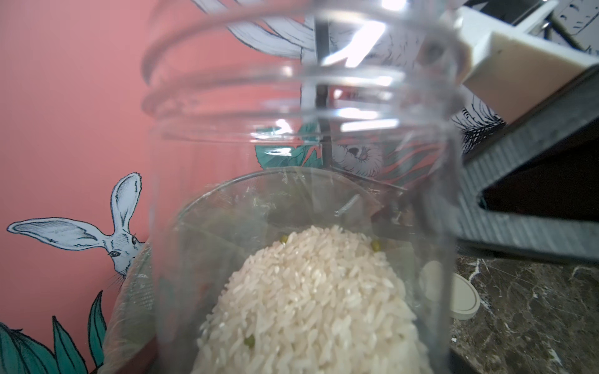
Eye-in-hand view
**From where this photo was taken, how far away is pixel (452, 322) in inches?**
roughly 14.9 in

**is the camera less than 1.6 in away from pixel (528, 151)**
no

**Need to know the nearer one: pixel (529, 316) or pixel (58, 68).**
pixel (58, 68)

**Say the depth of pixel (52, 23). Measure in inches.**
roughly 11.2 in

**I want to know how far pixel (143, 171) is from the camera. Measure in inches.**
roughly 15.9 in

